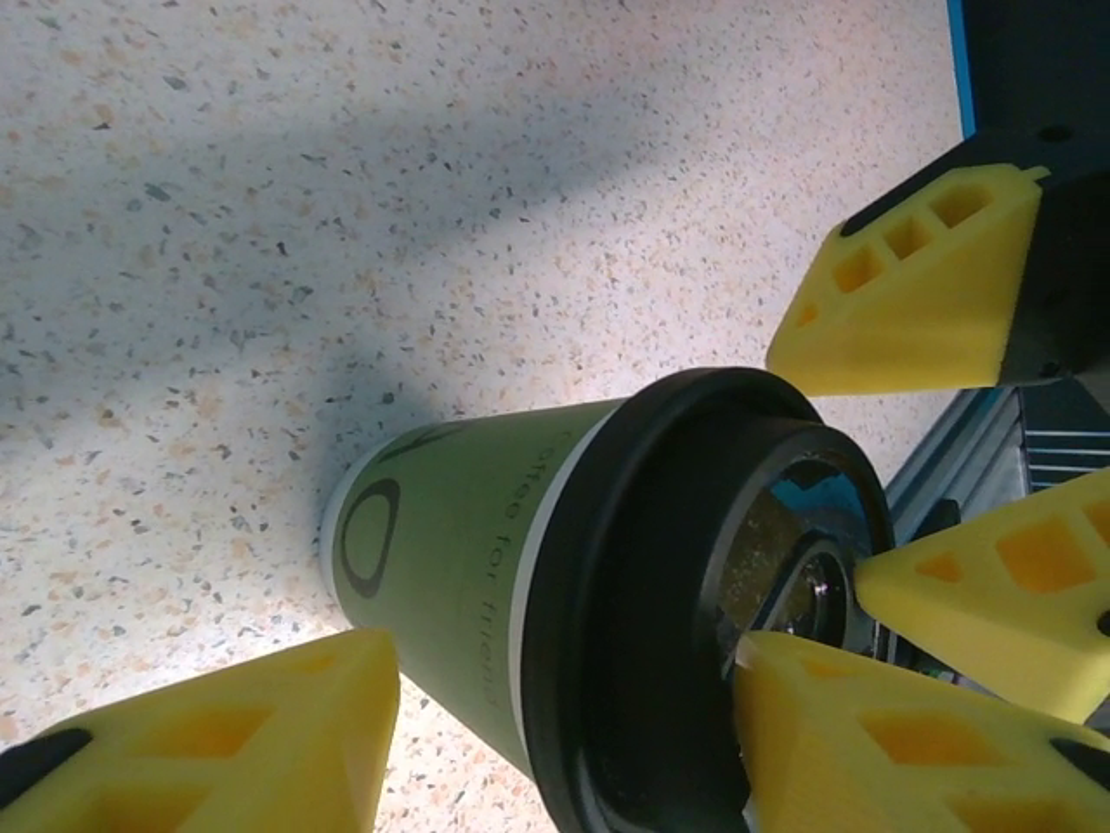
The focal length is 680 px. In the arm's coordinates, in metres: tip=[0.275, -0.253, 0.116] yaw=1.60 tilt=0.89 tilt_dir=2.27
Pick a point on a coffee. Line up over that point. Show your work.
Coffee: pixel (467, 557)
Where the gripper would land: (564, 663)
Error right in the picture ≈ 0.000 m
Error up in the picture ≈ 0.011 m
Picture right, in the arm's axes = (cos(yaw), sin(yaw)) = (cos(1.60), sin(1.60)) = (-0.029, 1.000)
Picture up, in the arm's axes = (-sin(yaw), cos(yaw)) = (-1.000, -0.029)
Move = error right * picture right + error up * picture up = 0.000 * (-0.029, 1.000) + 0.011 * (-1.000, -0.029) = (-0.011, 0.000) m
Target = tip + move = (0.275, -0.253) + (-0.011, 0.000) = (0.264, -0.253) m
Length of the move = sqrt((-0.011)^2 + 0.000^2) = 0.011 m
Lined up to begin with (within 0.02 m)? 0.011 < 0.02, so yes
